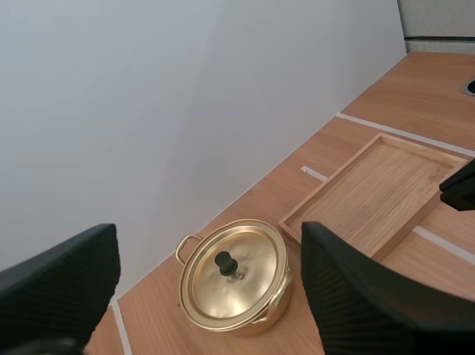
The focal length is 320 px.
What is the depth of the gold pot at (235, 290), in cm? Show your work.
True size ≈ 15.9 cm
Opposite edges: (229, 224), (239, 334)
Size in pixels = √((239 - 229)² + (334 - 224)²) = 110 px
Depth = focal length · true size / size in pixels = 320 · 15.9 / 110 = 46.3 cm
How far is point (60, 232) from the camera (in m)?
0.517
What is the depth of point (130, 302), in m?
0.591
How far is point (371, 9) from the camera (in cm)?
69.1
